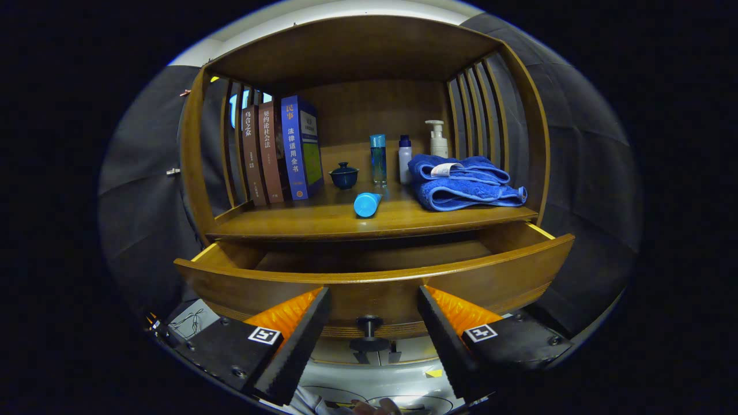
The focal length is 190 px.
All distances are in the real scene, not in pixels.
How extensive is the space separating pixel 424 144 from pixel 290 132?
0.359 metres

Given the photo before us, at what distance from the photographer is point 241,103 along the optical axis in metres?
0.267

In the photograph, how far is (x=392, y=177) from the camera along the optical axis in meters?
0.522

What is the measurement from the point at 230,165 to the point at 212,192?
88.6 centimetres

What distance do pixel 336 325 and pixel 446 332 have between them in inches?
4.48

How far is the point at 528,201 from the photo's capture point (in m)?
0.223

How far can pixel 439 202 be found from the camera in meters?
0.257

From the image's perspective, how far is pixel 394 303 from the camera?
136mm

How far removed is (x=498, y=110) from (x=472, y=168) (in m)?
0.159

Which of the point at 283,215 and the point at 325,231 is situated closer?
the point at 325,231

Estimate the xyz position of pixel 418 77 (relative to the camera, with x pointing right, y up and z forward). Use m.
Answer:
(0.132, 0.465, 0.398)

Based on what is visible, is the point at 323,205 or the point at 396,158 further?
the point at 396,158

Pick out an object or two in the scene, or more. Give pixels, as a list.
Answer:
- knob (369, 324)

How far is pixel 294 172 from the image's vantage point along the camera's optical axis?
0.365 meters

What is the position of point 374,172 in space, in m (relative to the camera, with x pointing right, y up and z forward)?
(0.003, 0.118, 0.441)

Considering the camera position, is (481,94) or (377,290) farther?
(481,94)

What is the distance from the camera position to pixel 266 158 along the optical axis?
0.341m

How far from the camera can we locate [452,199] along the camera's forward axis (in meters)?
0.256
